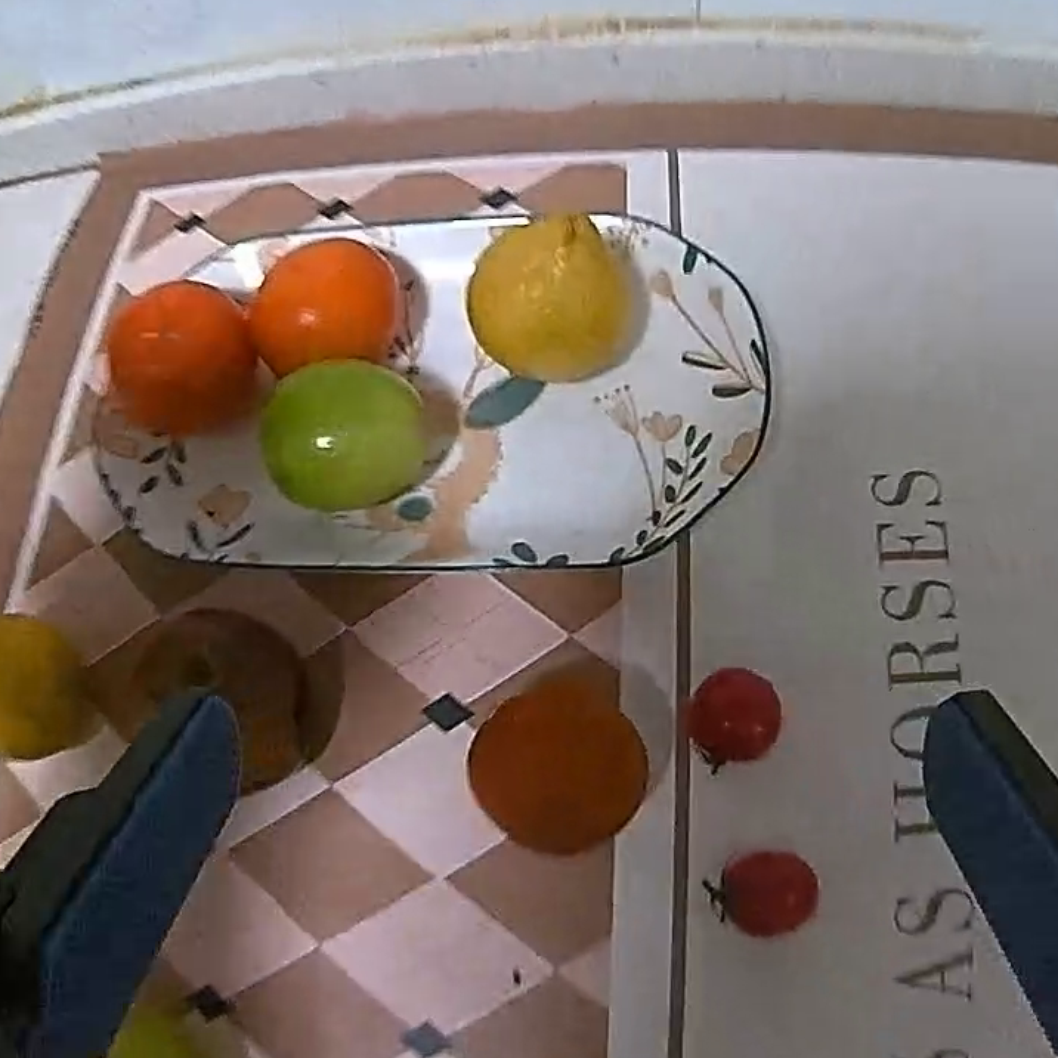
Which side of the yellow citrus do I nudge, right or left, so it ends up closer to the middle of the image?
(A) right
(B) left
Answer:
(B) left
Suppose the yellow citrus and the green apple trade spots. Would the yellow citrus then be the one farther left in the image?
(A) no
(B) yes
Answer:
(A) no
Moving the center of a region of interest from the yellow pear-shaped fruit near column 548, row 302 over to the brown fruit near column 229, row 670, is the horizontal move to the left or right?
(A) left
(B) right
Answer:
(A) left
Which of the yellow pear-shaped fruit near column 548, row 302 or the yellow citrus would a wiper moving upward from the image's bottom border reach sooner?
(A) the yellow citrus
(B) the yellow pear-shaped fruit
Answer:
(A) the yellow citrus
